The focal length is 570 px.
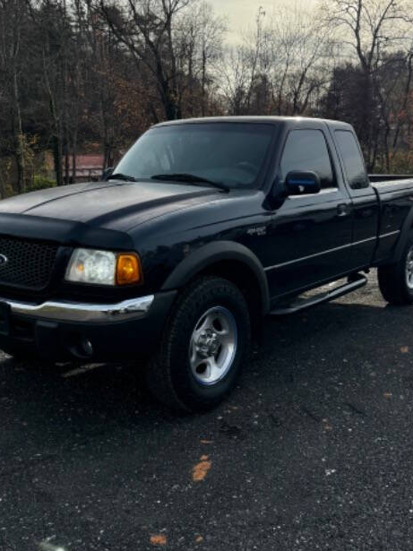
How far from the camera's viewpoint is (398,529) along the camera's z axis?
2751mm

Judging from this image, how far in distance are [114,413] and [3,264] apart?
1241 mm

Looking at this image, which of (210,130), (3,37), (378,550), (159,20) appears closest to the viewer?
(378,550)

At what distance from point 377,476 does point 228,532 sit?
0.97m

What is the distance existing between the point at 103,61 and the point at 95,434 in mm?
31978

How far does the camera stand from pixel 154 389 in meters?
3.69

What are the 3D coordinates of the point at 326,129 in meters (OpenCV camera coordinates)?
(1.14, -1.39, 5.35)

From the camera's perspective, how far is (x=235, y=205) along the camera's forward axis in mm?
4002

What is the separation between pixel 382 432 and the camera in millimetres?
3688

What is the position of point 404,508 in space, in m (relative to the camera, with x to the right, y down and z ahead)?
(0.99, 1.16, 2.91)

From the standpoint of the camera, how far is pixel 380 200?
5.81m

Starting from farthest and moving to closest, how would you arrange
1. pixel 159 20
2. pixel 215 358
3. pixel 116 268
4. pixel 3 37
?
pixel 159 20 → pixel 3 37 → pixel 215 358 → pixel 116 268

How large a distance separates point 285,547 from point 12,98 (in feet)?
85.8

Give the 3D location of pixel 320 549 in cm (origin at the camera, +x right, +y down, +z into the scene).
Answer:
(51, 122, 261)

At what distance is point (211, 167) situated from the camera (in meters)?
4.58

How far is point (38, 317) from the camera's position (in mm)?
3355

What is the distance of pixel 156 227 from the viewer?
11.3 feet

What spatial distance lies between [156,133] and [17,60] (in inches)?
892

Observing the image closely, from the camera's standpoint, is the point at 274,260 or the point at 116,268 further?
the point at 274,260

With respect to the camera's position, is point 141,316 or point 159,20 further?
point 159,20

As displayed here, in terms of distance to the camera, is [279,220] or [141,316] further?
[279,220]

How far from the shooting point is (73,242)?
132 inches

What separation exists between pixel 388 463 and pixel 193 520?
1.23m
